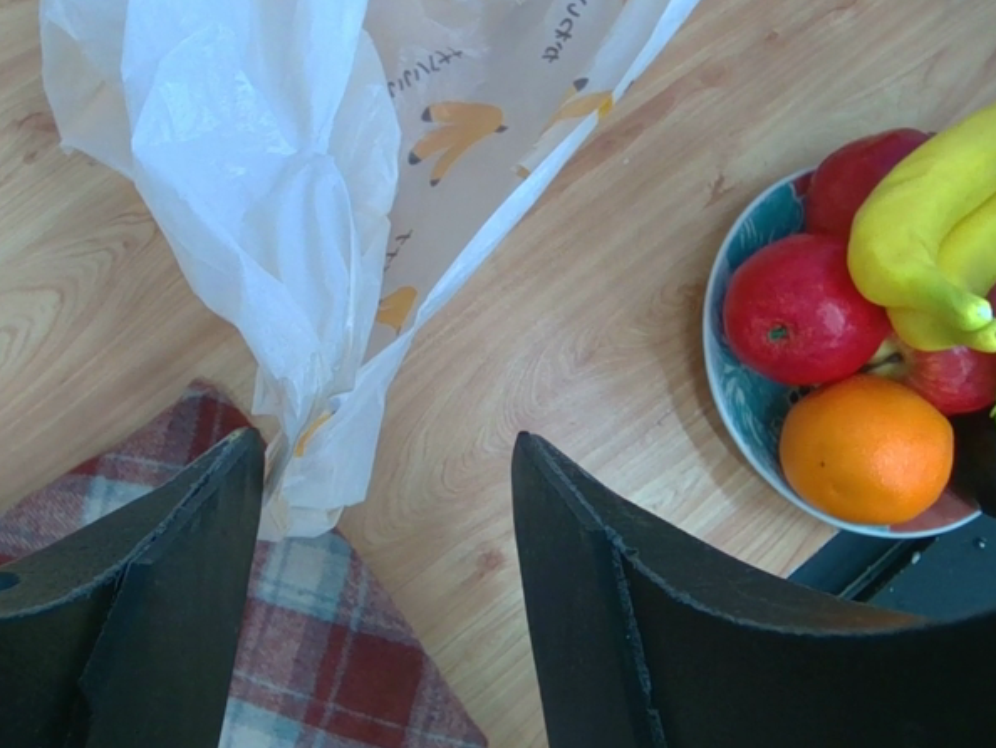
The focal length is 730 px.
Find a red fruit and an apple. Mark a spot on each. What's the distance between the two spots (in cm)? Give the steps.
Red fruit: pixel (804, 329), depth ≈ 35.0 cm
Apple: pixel (953, 376), depth ≈ 35.6 cm
Gap across the image ≈ 8.2 cm
Depth gap = 35.6 − 35.0 = 0.6 cm
Distance = √(gap across the image² + depth gap²) = √(8.2² + 0.6²) = 8.2 cm
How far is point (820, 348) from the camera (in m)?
0.351
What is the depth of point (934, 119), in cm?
45.9
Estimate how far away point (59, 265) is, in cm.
39.8
